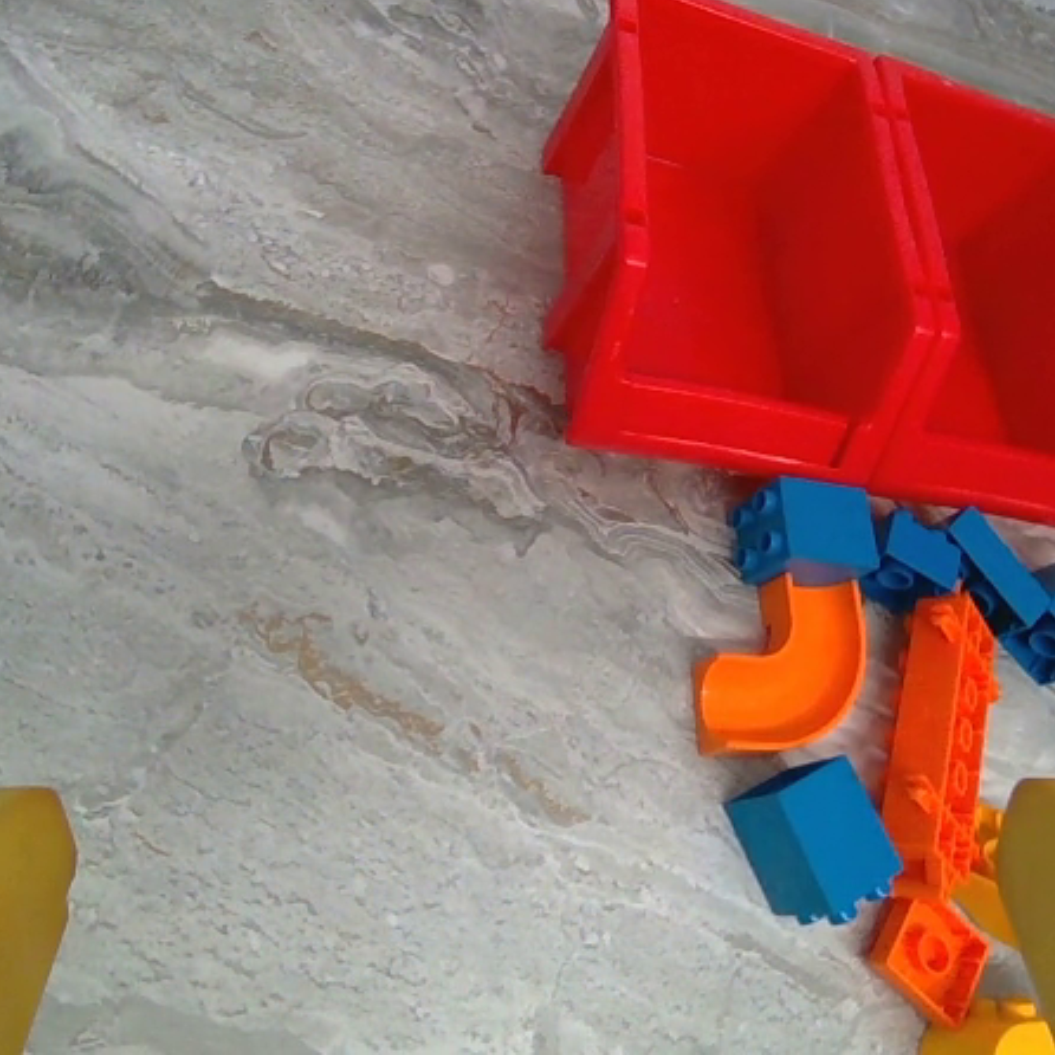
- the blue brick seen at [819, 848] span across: 4 centimeters
